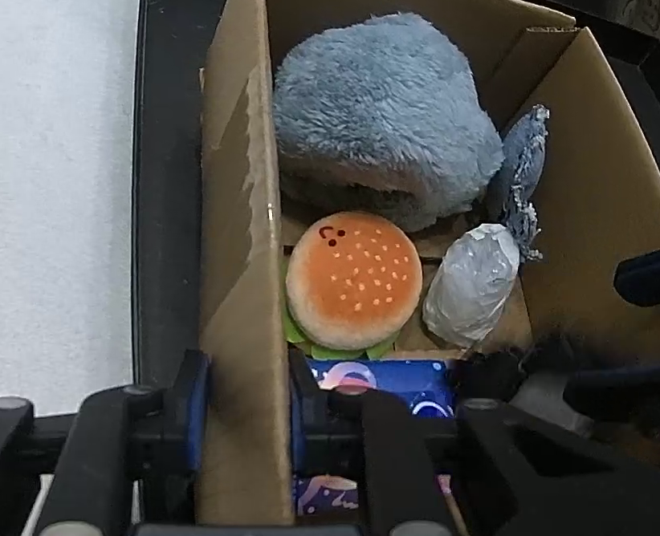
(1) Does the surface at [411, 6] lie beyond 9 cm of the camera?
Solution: Yes.
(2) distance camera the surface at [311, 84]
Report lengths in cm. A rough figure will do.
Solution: 20 cm or so.
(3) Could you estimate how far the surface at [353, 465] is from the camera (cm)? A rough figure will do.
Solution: About 10 cm.
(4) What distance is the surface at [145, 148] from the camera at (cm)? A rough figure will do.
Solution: About 25 cm from the camera.
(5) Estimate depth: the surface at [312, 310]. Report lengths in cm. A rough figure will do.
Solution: Roughly 21 cm.
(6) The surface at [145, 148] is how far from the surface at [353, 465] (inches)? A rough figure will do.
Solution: Roughly 8 in.
